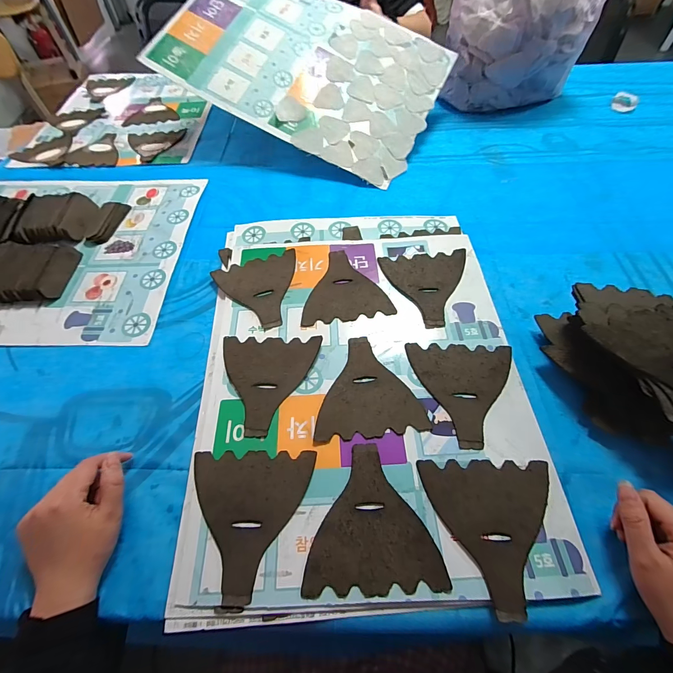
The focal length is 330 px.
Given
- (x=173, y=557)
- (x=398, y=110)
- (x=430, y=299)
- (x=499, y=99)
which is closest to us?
(x=173, y=557)

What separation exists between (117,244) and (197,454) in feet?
1.342

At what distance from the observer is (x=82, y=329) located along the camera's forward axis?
47.2cm

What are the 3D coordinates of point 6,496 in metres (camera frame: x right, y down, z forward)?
(-0.355, 0.172, 0.356)

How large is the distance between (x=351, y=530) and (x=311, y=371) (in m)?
0.180

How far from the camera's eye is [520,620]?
28.5 centimetres

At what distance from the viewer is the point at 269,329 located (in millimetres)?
460

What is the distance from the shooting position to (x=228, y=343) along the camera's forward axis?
44.7cm

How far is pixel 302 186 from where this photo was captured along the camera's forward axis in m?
0.635

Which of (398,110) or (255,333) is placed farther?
(398,110)

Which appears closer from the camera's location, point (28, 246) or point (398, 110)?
point (28, 246)

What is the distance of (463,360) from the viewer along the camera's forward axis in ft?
1.393

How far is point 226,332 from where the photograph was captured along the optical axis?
0.459 m

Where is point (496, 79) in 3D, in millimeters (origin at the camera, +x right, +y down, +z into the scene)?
(341, -548, 707)

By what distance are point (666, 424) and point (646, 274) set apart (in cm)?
28.7

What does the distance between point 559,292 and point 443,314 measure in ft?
0.592

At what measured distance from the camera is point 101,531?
0.305m

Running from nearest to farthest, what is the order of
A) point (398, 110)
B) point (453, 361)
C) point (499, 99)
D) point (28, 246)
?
point (453, 361) < point (28, 246) < point (398, 110) < point (499, 99)

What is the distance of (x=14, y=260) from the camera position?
0.520 meters

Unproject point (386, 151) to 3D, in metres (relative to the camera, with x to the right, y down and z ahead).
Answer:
(0.096, -0.356, 0.639)

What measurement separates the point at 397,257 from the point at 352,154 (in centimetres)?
25.6

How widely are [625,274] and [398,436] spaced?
44.2 cm

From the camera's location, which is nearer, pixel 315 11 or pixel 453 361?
pixel 453 361
